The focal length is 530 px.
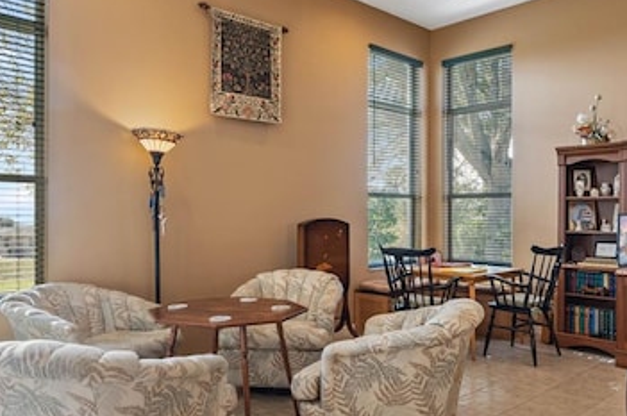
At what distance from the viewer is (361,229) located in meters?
6.01

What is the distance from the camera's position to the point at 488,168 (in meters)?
6.15

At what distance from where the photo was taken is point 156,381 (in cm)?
207

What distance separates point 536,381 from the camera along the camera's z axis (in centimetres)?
407

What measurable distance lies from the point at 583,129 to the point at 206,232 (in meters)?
3.69

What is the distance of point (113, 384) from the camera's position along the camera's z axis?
1967mm

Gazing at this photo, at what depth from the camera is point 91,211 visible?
4.15m

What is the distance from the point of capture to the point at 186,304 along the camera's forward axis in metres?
3.66

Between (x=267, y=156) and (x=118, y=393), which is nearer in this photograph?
(x=118, y=393)

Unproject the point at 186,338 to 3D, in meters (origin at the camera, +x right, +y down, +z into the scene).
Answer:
(-1.07, 1.13, 4.59)

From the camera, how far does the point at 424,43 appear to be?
22.2 ft

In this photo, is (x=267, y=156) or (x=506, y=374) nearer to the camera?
(x=506, y=374)

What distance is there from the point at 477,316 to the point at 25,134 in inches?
131

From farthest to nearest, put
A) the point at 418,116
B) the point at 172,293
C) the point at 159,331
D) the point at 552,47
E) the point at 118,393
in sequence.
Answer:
the point at 418,116 > the point at 552,47 > the point at 172,293 > the point at 159,331 > the point at 118,393

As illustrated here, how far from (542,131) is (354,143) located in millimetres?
2065

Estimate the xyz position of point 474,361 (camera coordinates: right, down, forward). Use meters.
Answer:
(1.49, 1.42, 4.70)

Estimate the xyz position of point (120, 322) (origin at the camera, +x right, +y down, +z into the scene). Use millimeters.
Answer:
(-1361, 823, 3865)

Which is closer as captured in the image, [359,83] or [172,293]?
[172,293]

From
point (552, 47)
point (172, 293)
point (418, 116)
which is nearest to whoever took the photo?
point (172, 293)

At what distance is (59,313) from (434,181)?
4576 mm

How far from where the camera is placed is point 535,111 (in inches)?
224

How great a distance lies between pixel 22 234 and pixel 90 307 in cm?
71

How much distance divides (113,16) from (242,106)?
1242 mm
